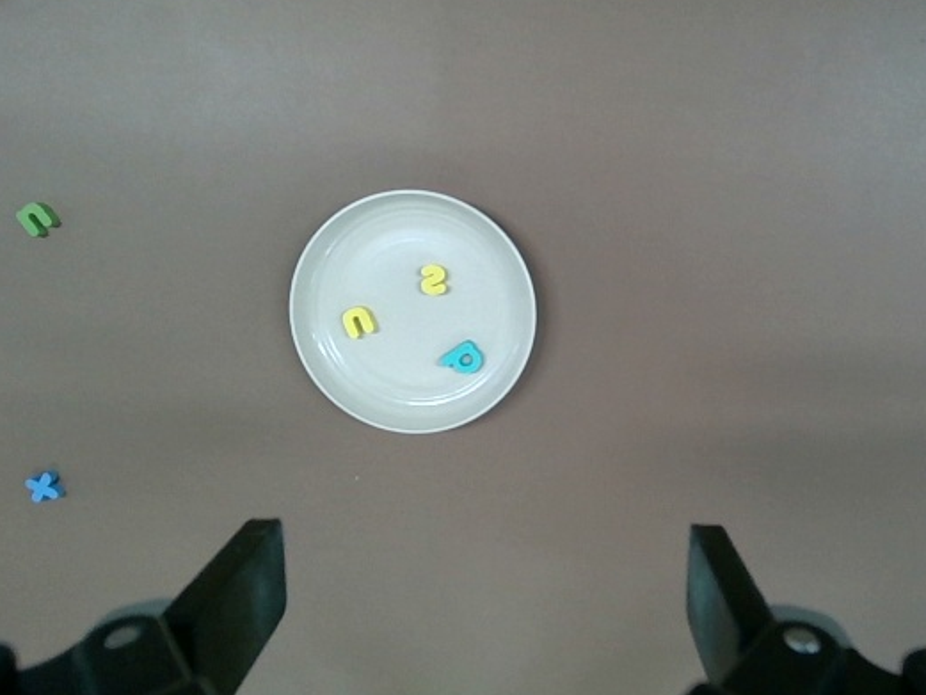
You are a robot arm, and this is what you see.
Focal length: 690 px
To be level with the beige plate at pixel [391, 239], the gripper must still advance 40.6 centimetres.
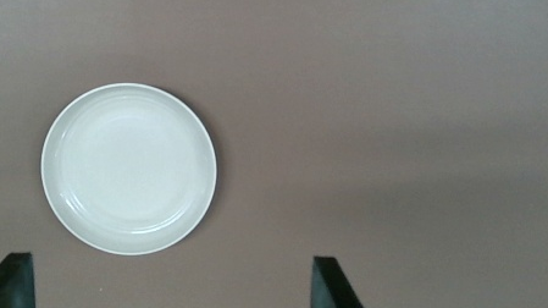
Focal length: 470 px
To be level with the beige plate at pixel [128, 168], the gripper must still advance 38.4 centimetres.
